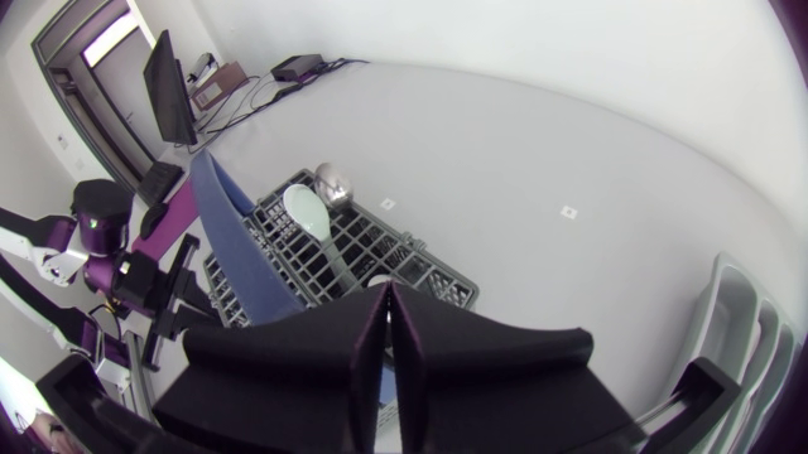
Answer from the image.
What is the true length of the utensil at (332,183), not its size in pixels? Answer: 35 mm
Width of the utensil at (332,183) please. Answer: 24 mm
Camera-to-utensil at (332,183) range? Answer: 210 mm
